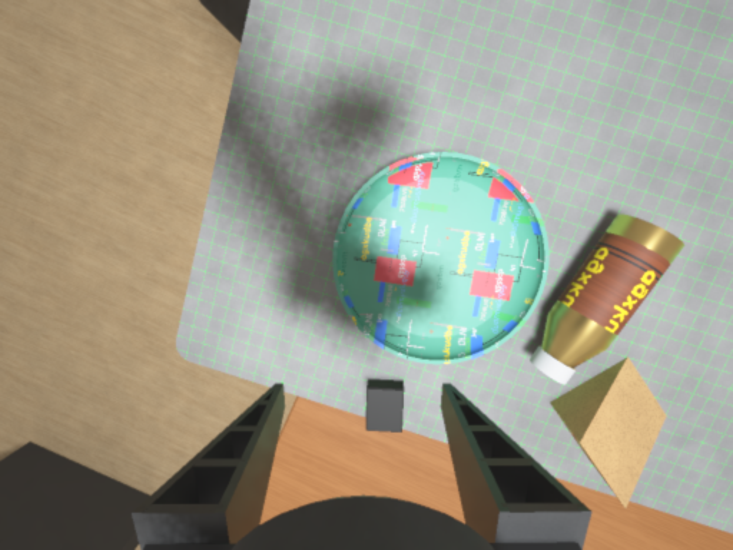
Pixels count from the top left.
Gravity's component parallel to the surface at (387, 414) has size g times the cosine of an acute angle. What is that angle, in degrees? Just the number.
90
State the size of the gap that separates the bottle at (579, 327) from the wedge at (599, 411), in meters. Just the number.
0.024
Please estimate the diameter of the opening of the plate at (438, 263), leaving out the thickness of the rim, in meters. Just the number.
0.155
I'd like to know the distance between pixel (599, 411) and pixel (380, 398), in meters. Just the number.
0.163
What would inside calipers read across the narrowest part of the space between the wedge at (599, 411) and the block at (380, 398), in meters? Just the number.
0.122
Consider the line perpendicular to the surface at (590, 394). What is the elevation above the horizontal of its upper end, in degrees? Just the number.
0
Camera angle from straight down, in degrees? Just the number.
11
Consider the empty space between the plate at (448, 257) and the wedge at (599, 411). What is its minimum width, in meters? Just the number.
0.073
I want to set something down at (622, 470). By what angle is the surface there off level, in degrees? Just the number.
39
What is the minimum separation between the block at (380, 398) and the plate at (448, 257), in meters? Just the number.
0.025
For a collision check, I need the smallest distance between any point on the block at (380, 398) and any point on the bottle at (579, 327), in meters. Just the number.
0.100
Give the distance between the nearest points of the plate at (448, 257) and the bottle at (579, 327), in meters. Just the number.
0.011
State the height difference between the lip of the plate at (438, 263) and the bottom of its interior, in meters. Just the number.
0.015
